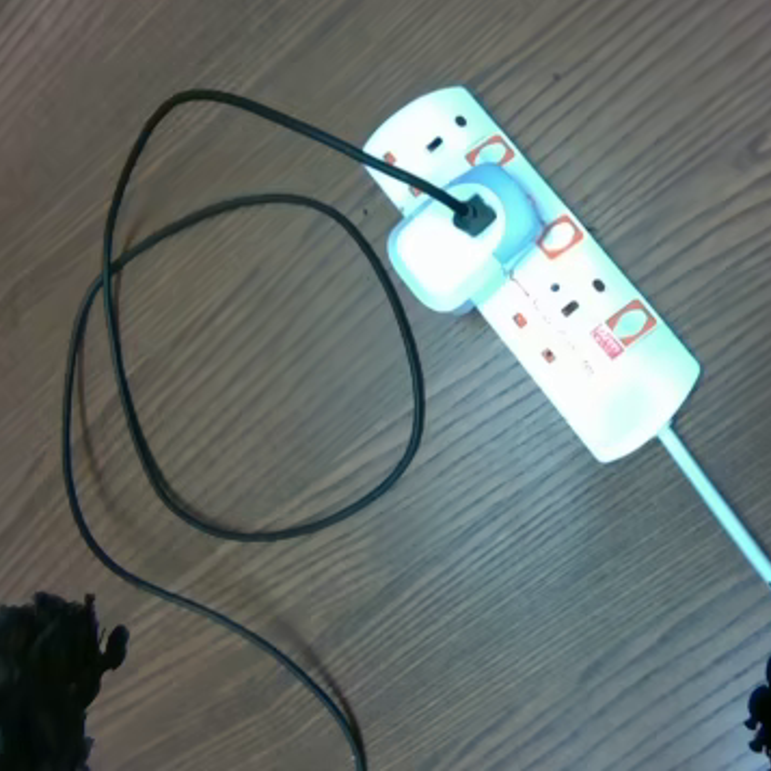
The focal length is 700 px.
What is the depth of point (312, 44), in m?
0.398
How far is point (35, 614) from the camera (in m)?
0.082
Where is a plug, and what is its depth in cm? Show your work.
Location: (461, 251)
Edge pixels: (408, 287), (526, 193)
Apparent size = sqrt((526 - 408)^2 + (287 - 193)^2) = 151 px
Actual size ≈ 6.8 cm
Distance = focal length * actual size / apparent size = 700 * 6.8 / 151 = 31.5 cm
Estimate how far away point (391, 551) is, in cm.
38.7
